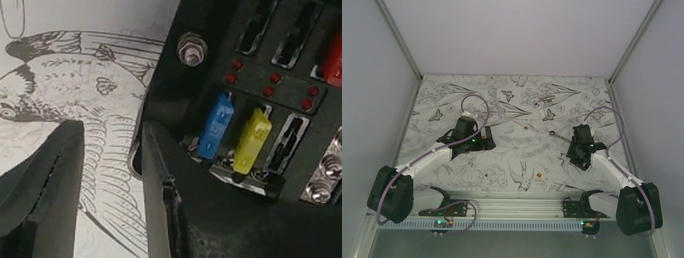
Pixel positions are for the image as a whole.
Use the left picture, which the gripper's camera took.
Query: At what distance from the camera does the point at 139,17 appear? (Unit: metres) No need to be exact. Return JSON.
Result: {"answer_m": 0.16}
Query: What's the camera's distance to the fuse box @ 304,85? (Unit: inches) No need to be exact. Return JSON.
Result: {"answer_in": 6}
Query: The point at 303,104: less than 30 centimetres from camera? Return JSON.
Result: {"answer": true}
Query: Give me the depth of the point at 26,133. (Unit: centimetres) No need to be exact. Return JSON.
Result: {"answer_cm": 19}
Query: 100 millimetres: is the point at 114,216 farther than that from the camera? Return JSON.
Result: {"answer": true}
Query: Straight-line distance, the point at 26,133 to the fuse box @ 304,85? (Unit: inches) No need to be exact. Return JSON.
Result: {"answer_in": 4}
